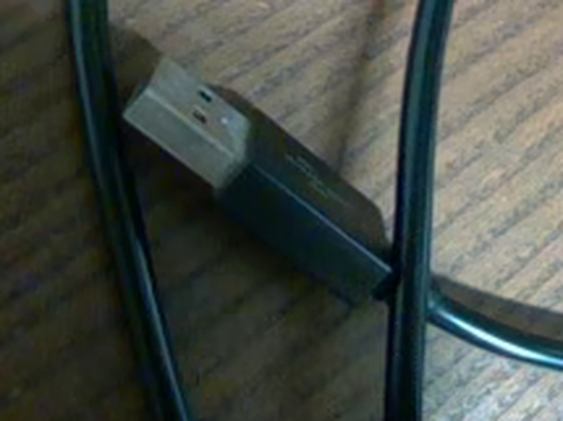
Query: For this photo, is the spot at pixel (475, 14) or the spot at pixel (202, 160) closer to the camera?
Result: the spot at pixel (202, 160)
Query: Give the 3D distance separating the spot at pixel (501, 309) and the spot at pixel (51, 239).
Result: 6.0 cm
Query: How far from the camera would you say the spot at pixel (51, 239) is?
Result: 9.6 cm
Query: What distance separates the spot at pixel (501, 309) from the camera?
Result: 11.6 cm
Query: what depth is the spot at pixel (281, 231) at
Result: 9.8 cm
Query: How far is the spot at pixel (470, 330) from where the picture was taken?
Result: 11.2 cm
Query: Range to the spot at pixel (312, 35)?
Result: 10.6 cm
